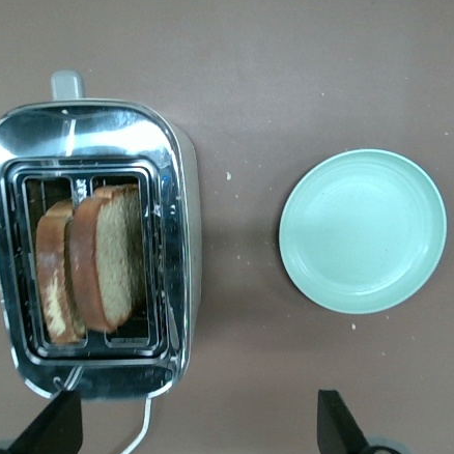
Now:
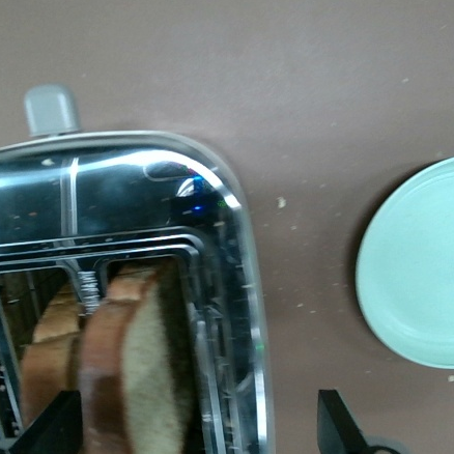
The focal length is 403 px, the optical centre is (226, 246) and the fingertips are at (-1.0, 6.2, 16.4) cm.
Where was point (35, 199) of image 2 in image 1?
[52, 132]
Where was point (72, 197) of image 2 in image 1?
[75, 133]
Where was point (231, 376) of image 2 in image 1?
[165, 258]
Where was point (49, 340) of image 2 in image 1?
[54, 216]
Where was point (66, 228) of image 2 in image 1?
[70, 152]
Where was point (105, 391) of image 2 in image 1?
[85, 235]
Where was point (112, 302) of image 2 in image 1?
[94, 196]
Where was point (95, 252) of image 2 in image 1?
[87, 170]
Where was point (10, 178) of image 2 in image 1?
[37, 118]
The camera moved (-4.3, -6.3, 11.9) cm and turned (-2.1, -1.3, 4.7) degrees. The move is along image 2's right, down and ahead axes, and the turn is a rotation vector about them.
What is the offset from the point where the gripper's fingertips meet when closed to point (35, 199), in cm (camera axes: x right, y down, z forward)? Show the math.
In image 1: (52, 132)
Lens distortion: small
Corrected for the turn = (52, 132) rotated by (2.1, 1.3, -4.7) degrees = (52, 131)
Parallax in y = 131 - 199 = -68 px
Pixels from centre = 131 - 246 = -115 px
Depth = (focal length * move down - pixels from centre * move ahead) / parallax = (403 * (-6.3) - (-115) * 11.9) / (-68) = (-2538.9 - (-1368.5)) / (-68) = -1170.4 / (-68) = 17.2 cm
Right of the camera = (x - centre x) * depth / focal length = (35 - 226) * 17.2 / 403 = -8.2 cm
Down from the camera = (y - centre y) * depth / focal length = (199 - 246) * 17.2 / 403 = -2.0 cm
From the fingertips = (right, down, depth) - fingertips = (-8.2, -2.0, 17.2) - (-1.0, 6.2, 16.4) = (-7.2, -8.2, 0.8) cm
Would closing now pinch that exact spot? no
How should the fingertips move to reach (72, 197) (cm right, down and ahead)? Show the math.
In image 1: (75, 133)
Lens distortion: small
Corrected for the turn = (75, 133) rotated by (2.1, 1.3, -4.7) degrees = (74, 130)
Parallax in y = 130 - 197 = -67 px
Pixels from centre = 130 - 246 = -116 px
Depth = (focal length * move down - pixels from centre * move ahead) / parallax = (403 * (-6.3) - (-116) * 11.9) / (-67) = (-2538.9 - (-1380.4)) / (-67) = -1158.5 / (-67) = 17.3 cm
Right of the camera = (x - centre x) * depth / focal length = (72 - 226) * 17.3 / 403 = -6.6 cm
Down from the camera = (y - centre y) * depth / focal length = (197 - 246) * 17.3 / 403 = -2.1 cm
From the fingertips = (right, down, depth) - fingertips = (-6.6, -2.1, 17.3) - (-1.0, 6.2, 16.4) = (-5.6, -8.3, 0.9) cm
Would closing now pinch that exact spot? no
